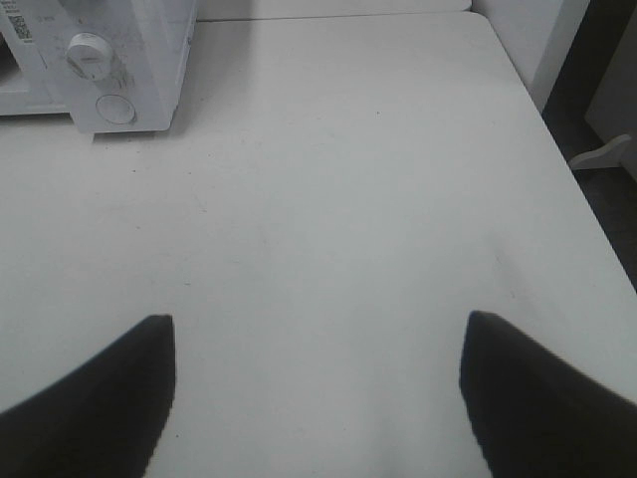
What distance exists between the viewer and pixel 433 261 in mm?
424

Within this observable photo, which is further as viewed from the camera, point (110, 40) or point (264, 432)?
point (110, 40)

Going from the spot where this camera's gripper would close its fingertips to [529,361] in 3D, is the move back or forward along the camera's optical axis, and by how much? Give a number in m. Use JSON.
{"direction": "back", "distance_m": 0.028}

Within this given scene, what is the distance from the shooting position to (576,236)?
0.440 metres

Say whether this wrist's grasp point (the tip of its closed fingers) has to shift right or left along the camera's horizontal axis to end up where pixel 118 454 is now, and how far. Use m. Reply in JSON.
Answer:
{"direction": "left", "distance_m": 0.035}

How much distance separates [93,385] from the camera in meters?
0.084

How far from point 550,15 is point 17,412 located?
60.3cm

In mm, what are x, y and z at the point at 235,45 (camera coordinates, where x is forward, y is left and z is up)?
(657, 109, 228)

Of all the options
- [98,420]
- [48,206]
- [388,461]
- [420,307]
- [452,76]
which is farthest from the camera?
[452,76]

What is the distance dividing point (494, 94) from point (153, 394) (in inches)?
22.15

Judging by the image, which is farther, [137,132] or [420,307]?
[137,132]

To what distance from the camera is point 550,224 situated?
449mm

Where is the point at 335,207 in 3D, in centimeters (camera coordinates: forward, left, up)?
(46.7, -1.7, 1.1)

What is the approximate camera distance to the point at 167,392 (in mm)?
114

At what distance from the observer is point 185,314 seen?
0.395m

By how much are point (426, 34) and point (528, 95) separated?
0.168 metres

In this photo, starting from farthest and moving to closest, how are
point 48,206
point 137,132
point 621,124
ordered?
1. point 621,124
2. point 137,132
3. point 48,206

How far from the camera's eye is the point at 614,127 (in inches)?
61.29

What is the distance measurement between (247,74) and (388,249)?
311 millimetres

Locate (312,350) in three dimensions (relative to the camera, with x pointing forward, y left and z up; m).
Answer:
(0.372, 0.005, -0.098)

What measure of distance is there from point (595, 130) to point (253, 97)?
1457 mm

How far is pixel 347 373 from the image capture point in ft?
1.179

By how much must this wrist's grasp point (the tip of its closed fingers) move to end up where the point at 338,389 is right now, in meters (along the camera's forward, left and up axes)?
(0.231, -0.014, -0.089)

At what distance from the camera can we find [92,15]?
1.377 feet

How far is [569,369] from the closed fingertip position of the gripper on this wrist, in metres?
0.054

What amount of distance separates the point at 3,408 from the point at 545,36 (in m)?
0.612

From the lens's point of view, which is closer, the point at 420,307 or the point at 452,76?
the point at 420,307
